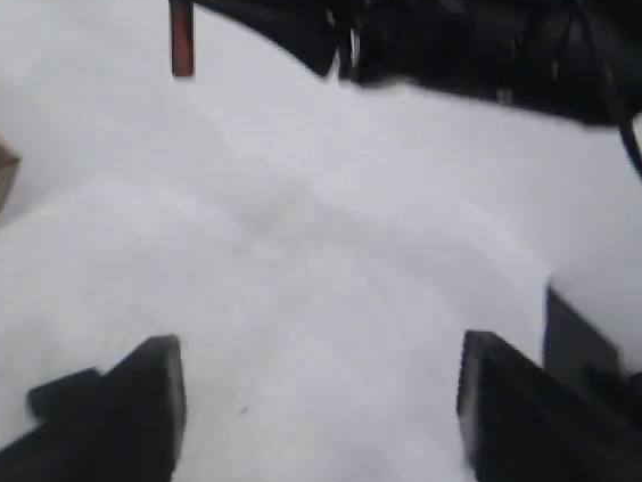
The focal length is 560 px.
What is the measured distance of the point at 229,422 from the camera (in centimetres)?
33.2

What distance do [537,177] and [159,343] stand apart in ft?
1.860

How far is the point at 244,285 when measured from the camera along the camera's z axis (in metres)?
0.402

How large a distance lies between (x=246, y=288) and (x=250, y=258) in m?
0.030

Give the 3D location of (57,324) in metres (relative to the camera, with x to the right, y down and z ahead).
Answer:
(-0.143, 0.045, 0.308)

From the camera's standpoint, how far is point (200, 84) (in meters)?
0.523

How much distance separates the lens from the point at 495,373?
0.098 metres

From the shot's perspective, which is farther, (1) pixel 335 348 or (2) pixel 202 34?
(2) pixel 202 34

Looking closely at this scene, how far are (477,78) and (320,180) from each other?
0.356 meters

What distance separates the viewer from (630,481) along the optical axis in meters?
0.067

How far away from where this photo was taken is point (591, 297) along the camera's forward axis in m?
0.636

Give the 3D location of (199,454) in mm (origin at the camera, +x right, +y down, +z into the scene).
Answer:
(-66, 115, 311)

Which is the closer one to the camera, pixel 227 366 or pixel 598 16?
pixel 598 16

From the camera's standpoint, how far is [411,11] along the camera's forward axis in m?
0.180

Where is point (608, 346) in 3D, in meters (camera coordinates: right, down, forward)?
(0.319, 0.117, 0.640)

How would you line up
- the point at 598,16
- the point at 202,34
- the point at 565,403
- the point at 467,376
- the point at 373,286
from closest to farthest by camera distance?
the point at 565,403, the point at 467,376, the point at 598,16, the point at 373,286, the point at 202,34

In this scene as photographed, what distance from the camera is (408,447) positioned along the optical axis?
400 mm

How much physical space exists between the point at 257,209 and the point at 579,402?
0.388 metres

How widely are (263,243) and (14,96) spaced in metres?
0.203

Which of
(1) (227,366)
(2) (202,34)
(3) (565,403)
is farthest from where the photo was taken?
(2) (202,34)

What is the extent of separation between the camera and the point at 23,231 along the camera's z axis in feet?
1.081

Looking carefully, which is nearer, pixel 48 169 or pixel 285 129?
pixel 48 169

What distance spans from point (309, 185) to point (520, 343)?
0.842 feet
